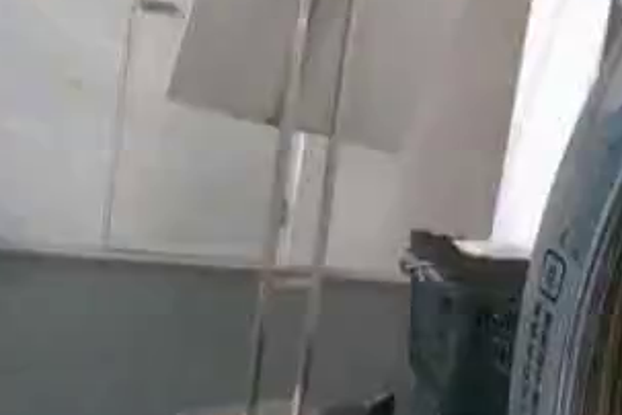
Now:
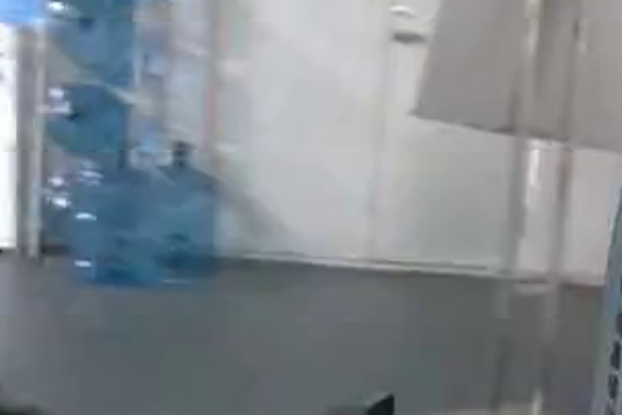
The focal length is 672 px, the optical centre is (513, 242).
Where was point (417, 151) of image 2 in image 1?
[167, 134]
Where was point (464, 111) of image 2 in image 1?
[225, 98]
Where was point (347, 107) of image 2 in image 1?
[81, 77]
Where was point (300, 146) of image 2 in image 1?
[17, 116]
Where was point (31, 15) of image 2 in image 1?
out of view
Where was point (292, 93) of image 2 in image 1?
[7, 53]
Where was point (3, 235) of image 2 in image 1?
out of view
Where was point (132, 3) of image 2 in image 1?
out of view
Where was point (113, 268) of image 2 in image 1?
out of view
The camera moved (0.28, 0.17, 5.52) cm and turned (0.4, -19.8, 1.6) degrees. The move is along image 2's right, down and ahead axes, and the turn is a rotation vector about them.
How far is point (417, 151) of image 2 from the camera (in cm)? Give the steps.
In image 1: (167, 134)
Lens distortion: small
Without the rotation = (167, 134) rotated by (-0.4, 19.8, -1.6) degrees = (423, 155)
Parallax in x = 423 - 417 = 6 px, too small to triangulate
Estimated depth ≈ 290.4 cm
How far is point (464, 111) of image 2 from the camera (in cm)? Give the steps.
In image 1: (225, 98)
Lens distortion: small
Without the rotation = (225, 98) rotated by (-0.4, 19.8, -1.6) degrees = (470, 119)
Parallax in y = 119 - 111 = 8 px, too small to triangulate
Estimated depth ≈ 125.6 cm
